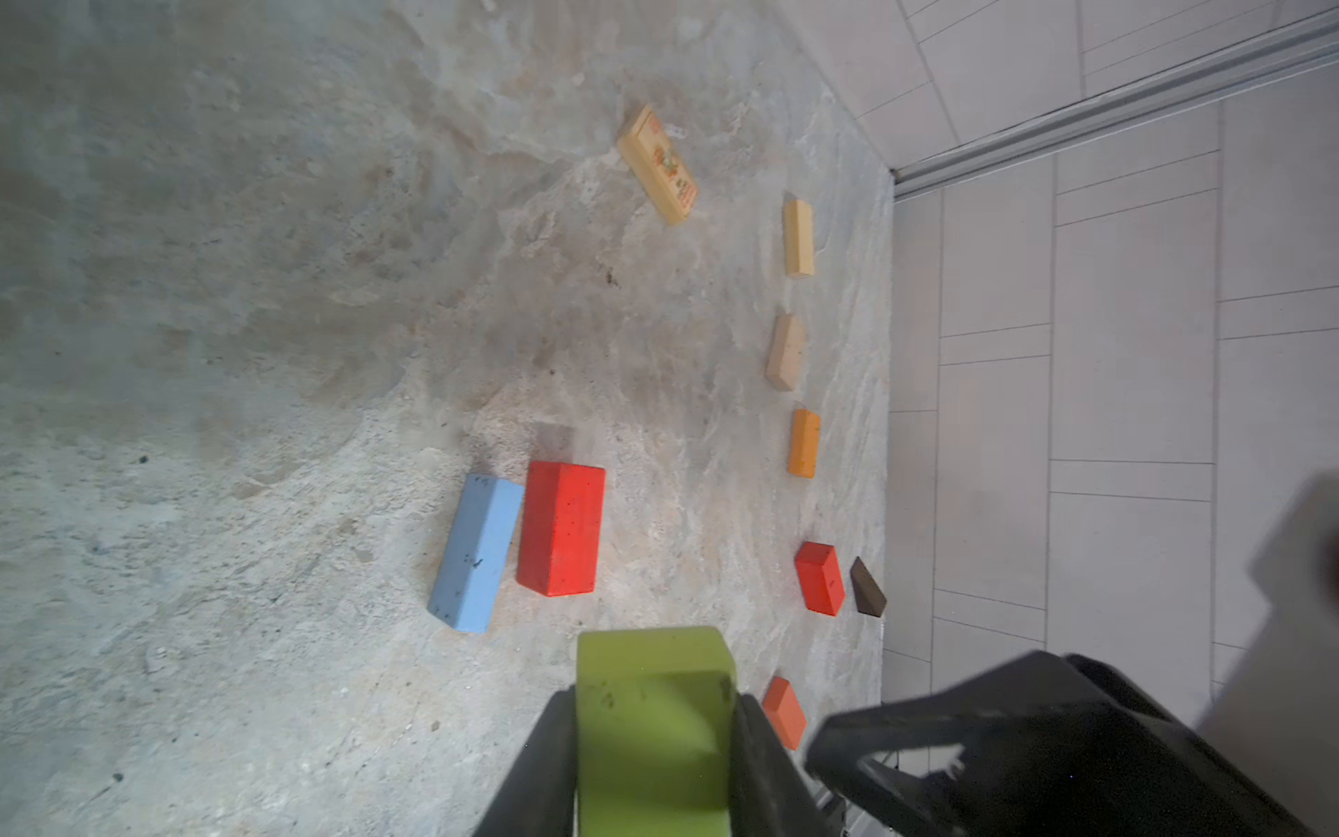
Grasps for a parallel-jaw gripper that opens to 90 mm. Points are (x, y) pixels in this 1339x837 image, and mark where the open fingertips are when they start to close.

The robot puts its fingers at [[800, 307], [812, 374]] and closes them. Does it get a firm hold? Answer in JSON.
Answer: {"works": false, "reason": "misses"}

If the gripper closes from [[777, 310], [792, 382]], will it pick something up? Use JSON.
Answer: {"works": true}

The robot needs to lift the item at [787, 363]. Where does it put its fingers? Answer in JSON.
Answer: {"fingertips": [[767, 388], [787, 309]]}

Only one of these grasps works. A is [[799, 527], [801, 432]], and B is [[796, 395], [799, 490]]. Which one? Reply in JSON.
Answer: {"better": "B", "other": "finger_hits_object"}

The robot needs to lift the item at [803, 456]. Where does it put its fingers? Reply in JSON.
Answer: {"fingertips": [[795, 488], [803, 400]]}

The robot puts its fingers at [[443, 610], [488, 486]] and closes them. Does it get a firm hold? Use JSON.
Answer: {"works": false, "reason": "too_narrow"}

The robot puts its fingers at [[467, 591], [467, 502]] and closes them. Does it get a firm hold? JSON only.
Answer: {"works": false, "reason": "too_narrow"}

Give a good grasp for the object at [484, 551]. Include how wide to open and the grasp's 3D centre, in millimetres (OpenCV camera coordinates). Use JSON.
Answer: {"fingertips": [[441, 647], [493, 453]], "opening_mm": 83, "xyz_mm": [-82, 43, 215]}

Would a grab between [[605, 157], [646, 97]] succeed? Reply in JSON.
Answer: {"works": true}

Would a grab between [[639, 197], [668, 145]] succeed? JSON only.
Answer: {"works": true}

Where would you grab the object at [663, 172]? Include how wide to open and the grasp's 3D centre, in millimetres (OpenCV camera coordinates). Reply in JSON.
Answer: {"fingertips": [[612, 114], [682, 232]], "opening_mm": 80, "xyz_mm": [2, -162, 302]}

